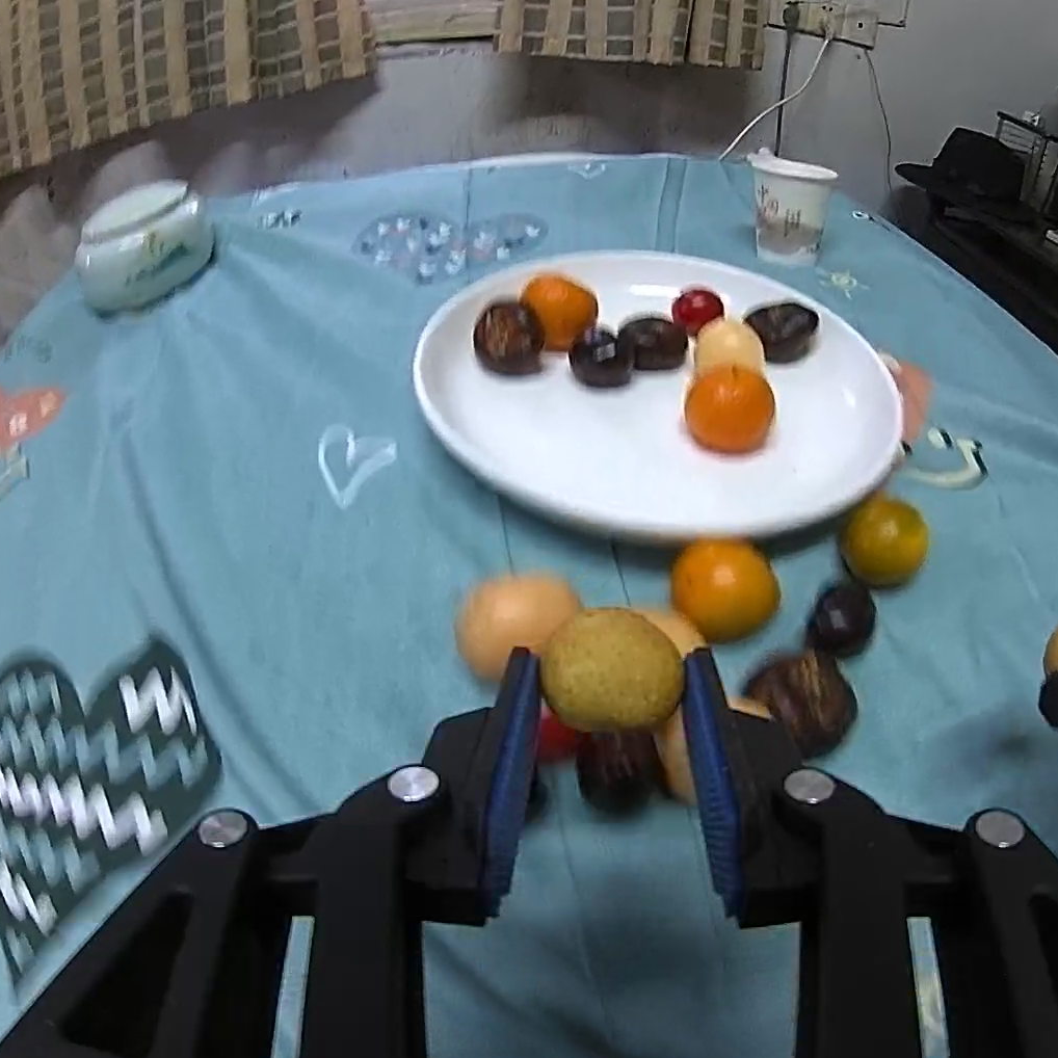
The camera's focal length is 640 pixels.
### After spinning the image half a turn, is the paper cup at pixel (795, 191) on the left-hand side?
yes

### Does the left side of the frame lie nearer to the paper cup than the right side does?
no

